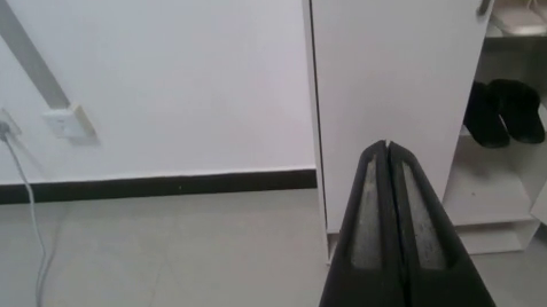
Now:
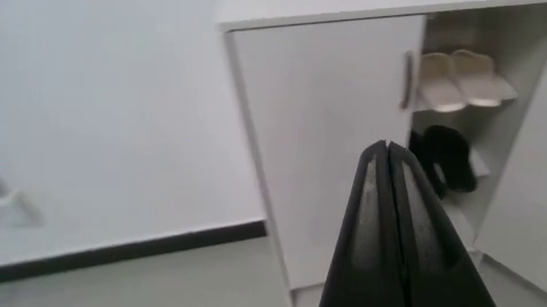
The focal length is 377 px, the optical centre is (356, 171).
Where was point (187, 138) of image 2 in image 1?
[243, 65]
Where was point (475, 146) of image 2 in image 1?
[546, 97]
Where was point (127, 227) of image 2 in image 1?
[176, 158]
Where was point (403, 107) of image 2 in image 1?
[480, 14]
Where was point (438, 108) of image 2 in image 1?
[515, 30]
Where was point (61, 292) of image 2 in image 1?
[109, 216]
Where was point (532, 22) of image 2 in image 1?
out of view
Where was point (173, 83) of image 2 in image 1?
[237, 0]
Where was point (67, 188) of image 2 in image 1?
[125, 107]
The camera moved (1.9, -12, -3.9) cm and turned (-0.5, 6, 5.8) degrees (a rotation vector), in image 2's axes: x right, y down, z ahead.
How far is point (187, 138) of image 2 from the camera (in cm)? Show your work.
Match in image 1: (243, 65)
Lens distortion: small
Without the rotation = (243, 65) rotated by (0.5, -6, -5.8) degrees = (187, 72)
Shift in y = 72 - 138 = -66 px
Pixels from centre = 72 - 171 = -99 px
Depth = (focal length * move down - pixels from centre * move ahead) / shift = (377 * (-12) - (-99) * (-3.9)) / (-66) = (-4524 - 386.1) / (-66) = -4910.1 / (-66) = 74.4 cm
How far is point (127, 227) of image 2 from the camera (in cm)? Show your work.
Match in image 1: (176, 158)
Lens distortion: small
Without the rotation = (176, 158) rotated by (0.5, -6, -5.8) degrees = (124, 175)
Shift in y = 175 - 227 = -52 px
Pixels from centre = 175 - 171 = 4 px
Depth = (focal length * move down - pixels from centre * move ahead) / shift = (377 * (-12) - 4 * (-3.9)) / (-52) = (-4524 - (-15.6)) / (-52) = -4508.4 / (-52) = 86.7 cm
